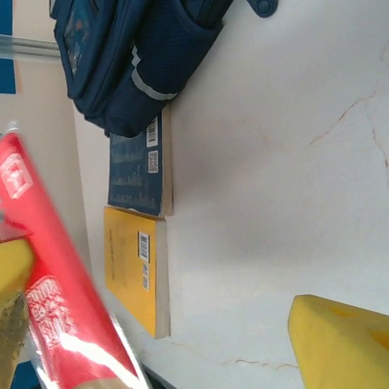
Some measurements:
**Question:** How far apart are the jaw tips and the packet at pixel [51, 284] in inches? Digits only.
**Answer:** 3.9

